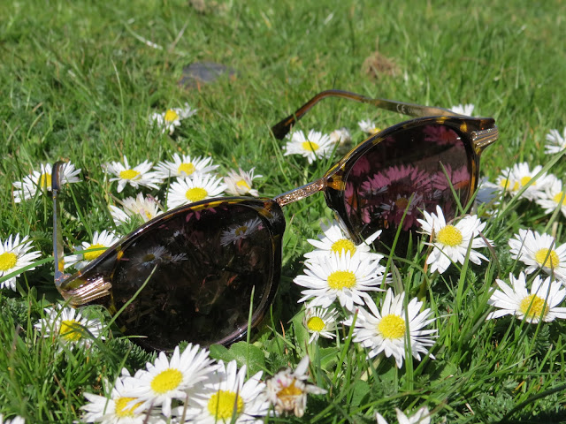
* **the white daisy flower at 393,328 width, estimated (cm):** 2.4
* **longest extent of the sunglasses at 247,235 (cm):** 13.0
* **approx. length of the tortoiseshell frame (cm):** 13.9
